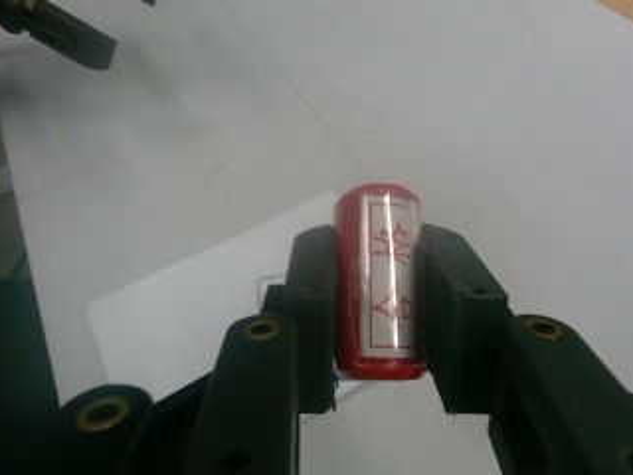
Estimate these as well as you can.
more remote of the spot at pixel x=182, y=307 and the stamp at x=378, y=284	The spot at pixel x=182, y=307.
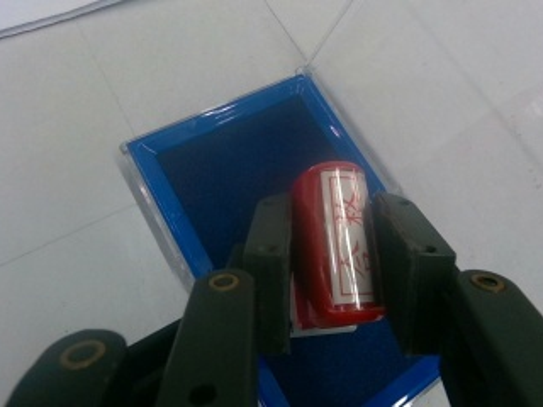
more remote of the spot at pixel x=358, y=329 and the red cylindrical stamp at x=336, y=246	The spot at pixel x=358, y=329.
